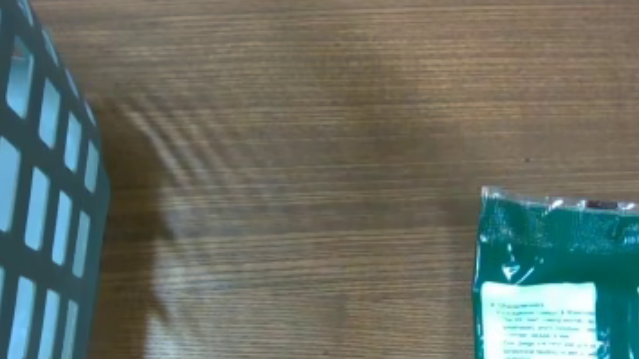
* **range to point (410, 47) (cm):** 32.7
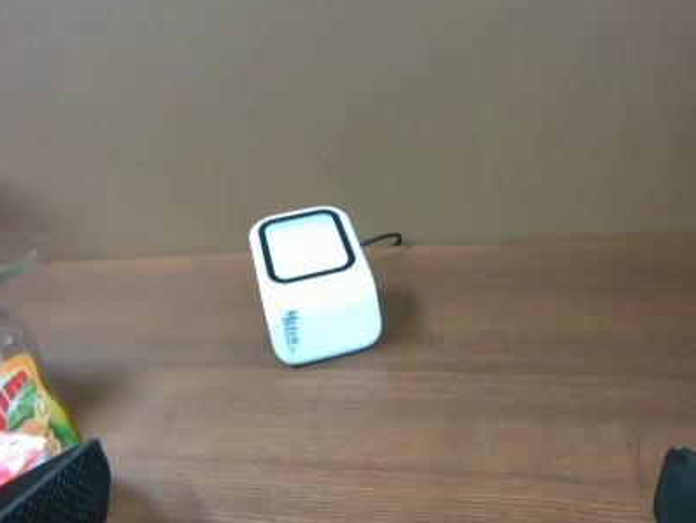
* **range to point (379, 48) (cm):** 55.0
